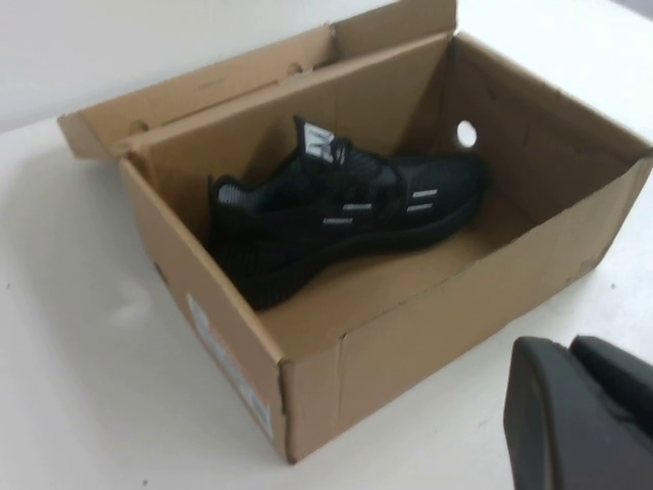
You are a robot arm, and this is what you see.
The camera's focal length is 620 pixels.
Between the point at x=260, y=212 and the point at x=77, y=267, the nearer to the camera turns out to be the point at x=260, y=212.
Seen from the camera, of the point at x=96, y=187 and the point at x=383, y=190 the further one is the point at x=96, y=187.
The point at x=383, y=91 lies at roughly 534 mm from the camera.
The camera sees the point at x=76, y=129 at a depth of 537 mm.
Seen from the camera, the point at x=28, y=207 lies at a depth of 575 mm.
